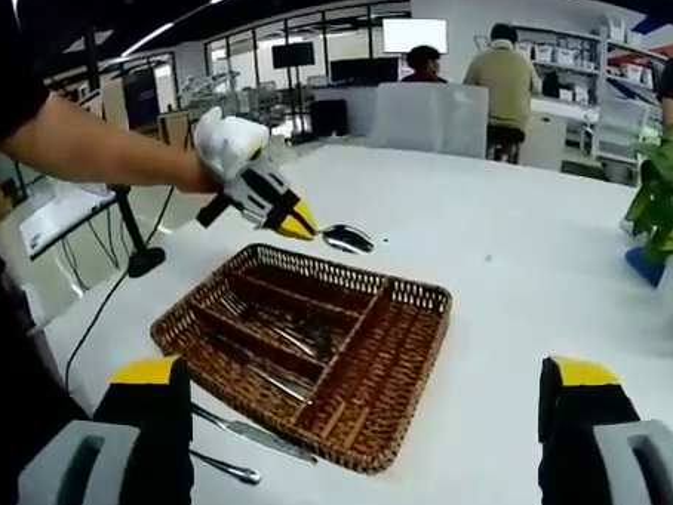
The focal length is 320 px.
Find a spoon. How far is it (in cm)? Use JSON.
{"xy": [340, 236], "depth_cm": 38.6}
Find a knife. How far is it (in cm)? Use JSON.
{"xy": [242, 428], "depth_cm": 28.2}
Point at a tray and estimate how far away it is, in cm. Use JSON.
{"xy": [387, 322], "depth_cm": 41.9}
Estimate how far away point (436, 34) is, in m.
2.472
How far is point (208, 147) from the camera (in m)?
0.303
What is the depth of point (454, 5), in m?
3.909
